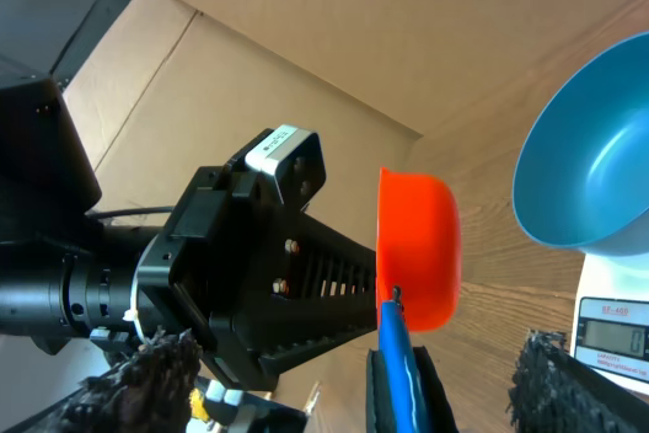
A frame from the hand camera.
Are the robot's fingers to the left of the display? Write 1 for yes and 0 for no.
Answer:
1
Is the end effector's horizontal position to the right of the blue bowl at [631, 170]? Write 1 for yes and 0 for no.
Answer:
0
quick one: in the image, would the blue bowl at [631, 170] go down or up to get to the display?
Answer:
Down.
